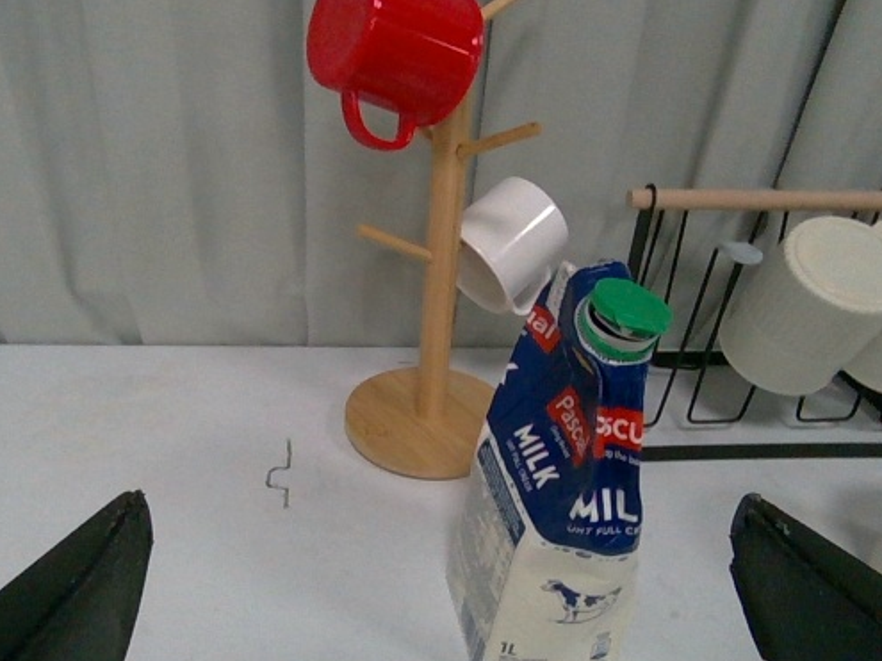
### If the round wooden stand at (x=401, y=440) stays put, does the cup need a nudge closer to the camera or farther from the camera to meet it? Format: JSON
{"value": "farther"}

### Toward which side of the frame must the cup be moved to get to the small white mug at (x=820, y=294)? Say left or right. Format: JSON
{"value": "right"}

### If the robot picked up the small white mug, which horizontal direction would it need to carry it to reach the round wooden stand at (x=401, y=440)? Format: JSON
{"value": "left"}

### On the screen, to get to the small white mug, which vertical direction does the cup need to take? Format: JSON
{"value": "down"}

